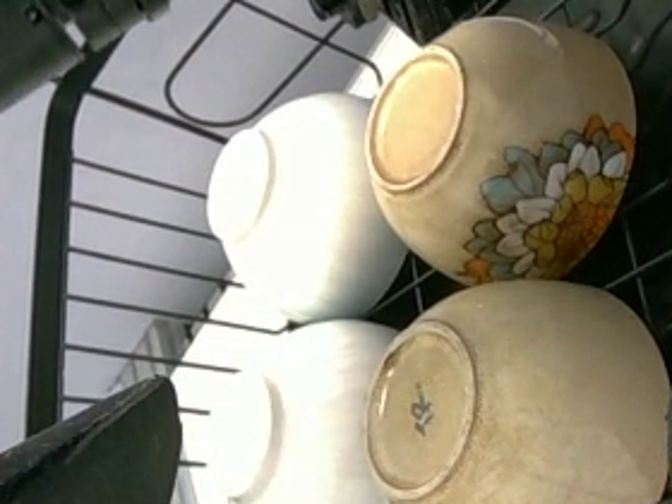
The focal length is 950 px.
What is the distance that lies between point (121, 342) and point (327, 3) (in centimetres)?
61.6

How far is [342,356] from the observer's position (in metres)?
0.404

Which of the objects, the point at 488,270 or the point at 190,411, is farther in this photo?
the point at 190,411

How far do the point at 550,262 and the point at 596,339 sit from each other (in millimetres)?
58

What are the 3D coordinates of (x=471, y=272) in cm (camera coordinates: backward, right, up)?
(-36.6, 5.3, -0.8)

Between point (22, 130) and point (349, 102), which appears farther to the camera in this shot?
point (22, 130)

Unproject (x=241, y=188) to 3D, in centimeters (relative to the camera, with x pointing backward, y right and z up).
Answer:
(-45.9, -4.4, 3.0)

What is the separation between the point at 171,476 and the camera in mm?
148

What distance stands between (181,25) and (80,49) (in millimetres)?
276

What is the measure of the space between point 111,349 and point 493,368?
1.902ft

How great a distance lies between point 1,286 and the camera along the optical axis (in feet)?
2.454

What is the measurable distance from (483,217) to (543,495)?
0.108m

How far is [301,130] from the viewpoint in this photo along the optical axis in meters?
0.451

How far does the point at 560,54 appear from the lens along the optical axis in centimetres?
35.0

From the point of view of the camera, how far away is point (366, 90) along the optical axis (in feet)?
1.790

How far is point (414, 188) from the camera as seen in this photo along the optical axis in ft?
1.166

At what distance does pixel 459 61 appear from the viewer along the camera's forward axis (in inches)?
13.84

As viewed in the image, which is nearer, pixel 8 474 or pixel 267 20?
pixel 8 474

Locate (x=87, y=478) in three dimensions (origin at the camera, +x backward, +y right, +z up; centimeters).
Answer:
(-11.5, -2.9, -2.7)

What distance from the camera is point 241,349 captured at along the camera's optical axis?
69.9cm

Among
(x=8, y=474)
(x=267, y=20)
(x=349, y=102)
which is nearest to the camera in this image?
(x=8, y=474)

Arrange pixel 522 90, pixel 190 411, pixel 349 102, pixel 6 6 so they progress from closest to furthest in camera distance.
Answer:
pixel 6 6, pixel 522 90, pixel 349 102, pixel 190 411

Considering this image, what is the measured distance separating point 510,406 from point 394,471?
0.054 m
